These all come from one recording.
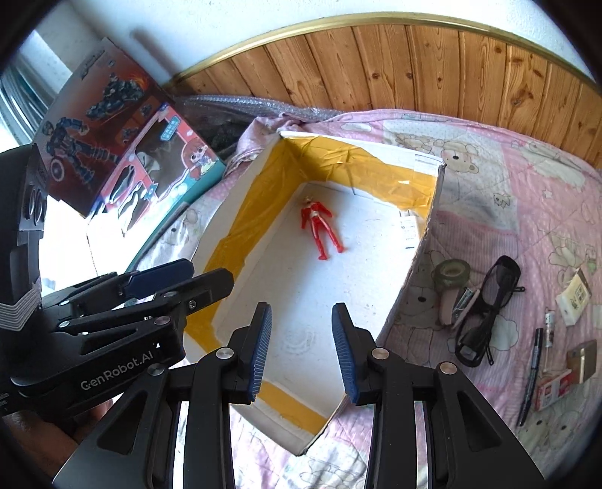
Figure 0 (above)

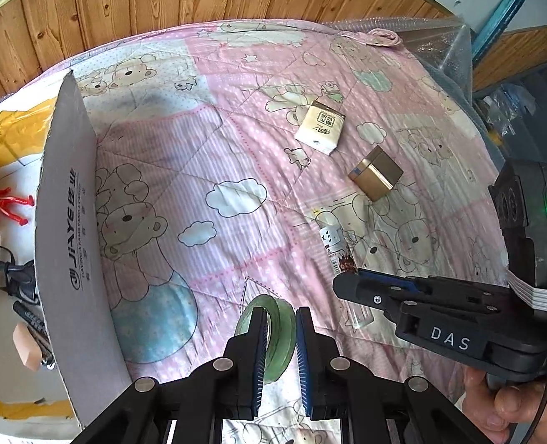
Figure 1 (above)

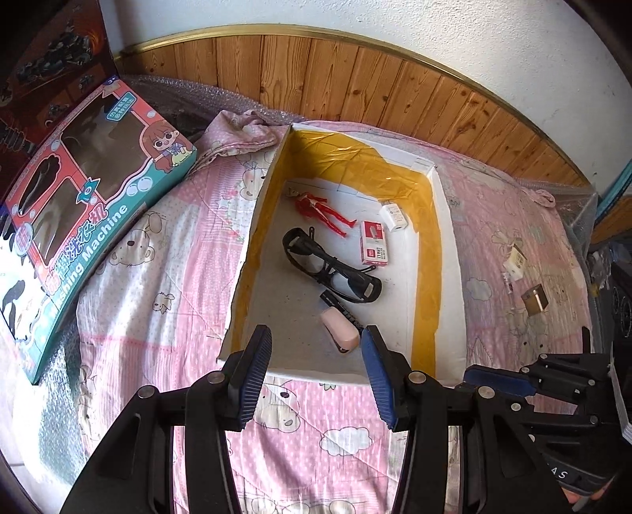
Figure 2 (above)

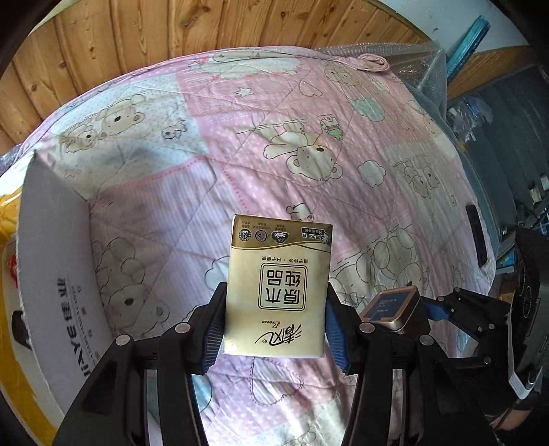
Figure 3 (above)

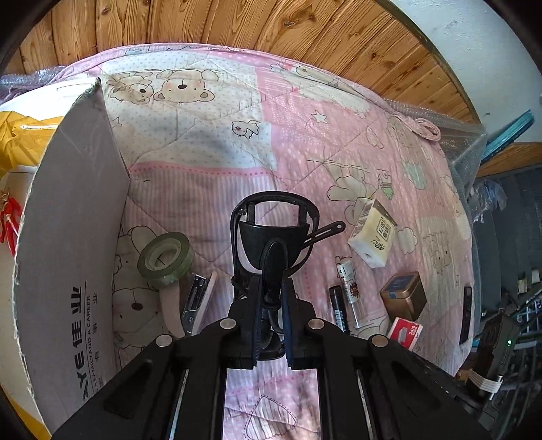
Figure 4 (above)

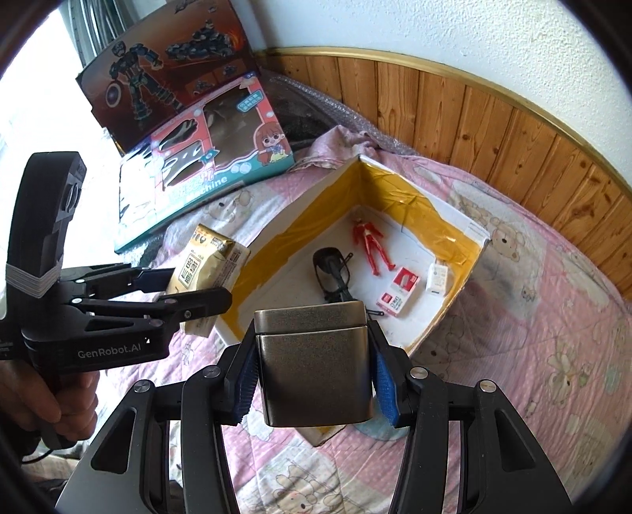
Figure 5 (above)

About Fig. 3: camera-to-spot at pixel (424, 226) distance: 12.3 inches
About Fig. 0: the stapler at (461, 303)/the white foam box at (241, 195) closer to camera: The stapler
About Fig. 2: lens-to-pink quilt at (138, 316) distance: 10.1 inches
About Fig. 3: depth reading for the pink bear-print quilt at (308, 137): 11.4 inches
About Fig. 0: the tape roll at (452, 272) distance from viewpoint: 9.4 inches
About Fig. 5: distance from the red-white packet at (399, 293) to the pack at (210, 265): 10.7 inches
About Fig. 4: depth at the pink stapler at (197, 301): 5.8 inches
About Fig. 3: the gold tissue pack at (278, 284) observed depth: 4.0 inches
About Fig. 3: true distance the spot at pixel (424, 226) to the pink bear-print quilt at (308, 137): 10.2 inches
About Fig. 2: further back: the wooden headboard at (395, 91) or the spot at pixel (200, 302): The wooden headboard at (395, 91)
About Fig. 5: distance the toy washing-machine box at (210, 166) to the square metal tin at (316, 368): 19.1 inches
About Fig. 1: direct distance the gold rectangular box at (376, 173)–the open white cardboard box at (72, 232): 12.9 inches
